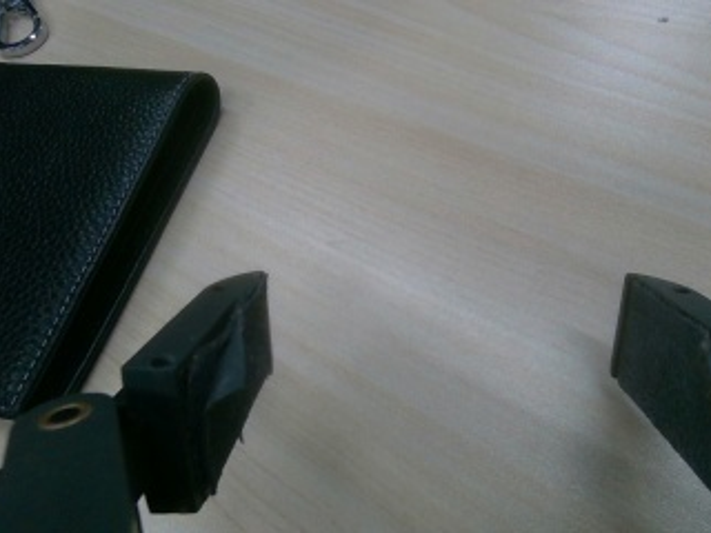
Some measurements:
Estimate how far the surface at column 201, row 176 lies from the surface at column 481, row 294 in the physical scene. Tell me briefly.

Around 4.0 in.

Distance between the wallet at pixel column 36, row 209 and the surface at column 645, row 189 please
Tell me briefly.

Somewhere around 7.1 in.

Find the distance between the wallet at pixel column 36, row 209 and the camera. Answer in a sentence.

It's 6.1 in away.

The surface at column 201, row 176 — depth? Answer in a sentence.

The depth is 6.6 in.

